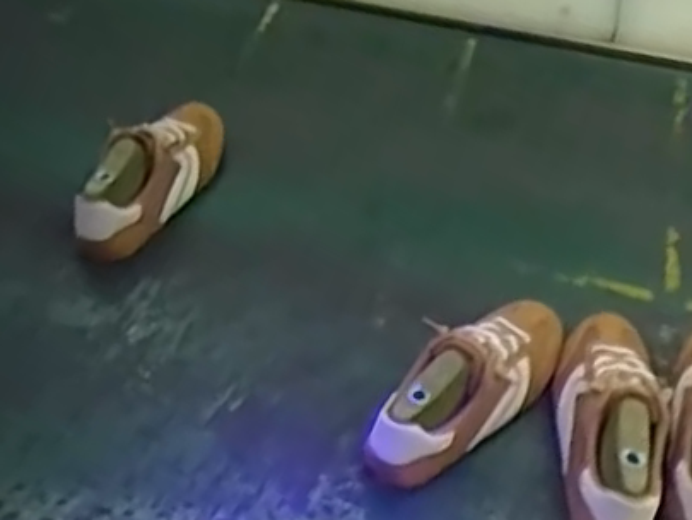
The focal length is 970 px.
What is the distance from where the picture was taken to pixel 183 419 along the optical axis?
2.728ft

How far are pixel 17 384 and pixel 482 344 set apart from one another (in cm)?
40.9

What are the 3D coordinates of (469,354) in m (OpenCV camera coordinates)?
(0.101, 0.078, 0.793)

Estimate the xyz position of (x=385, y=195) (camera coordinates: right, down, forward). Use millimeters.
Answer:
(43, -70, 1053)

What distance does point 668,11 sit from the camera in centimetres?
128.2

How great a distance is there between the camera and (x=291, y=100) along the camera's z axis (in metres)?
1.142

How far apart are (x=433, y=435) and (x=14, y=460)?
339 millimetres

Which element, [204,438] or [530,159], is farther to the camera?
[530,159]

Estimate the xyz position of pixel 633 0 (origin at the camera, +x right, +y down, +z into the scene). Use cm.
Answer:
(38.4, -34.7, 129.0)

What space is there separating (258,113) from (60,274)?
30.5 centimetres

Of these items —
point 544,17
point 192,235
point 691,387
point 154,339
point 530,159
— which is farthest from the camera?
point 544,17

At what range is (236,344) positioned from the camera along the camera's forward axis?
2.904ft

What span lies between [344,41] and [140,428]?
23.61 inches

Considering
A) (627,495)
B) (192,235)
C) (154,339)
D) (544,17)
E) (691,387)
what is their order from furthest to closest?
1. (544,17)
2. (192,235)
3. (154,339)
4. (691,387)
5. (627,495)

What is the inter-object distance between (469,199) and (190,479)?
45.3 cm

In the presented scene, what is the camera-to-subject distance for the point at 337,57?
1197mm

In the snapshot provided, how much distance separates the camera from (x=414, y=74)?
1.187 metres

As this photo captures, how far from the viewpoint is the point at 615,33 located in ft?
4.114

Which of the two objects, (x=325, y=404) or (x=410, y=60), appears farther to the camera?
(x=410, y=60)

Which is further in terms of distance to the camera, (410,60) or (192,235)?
(410,60)

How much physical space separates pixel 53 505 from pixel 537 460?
0.398m

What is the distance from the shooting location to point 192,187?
1022mm

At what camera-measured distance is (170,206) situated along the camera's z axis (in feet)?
3.246
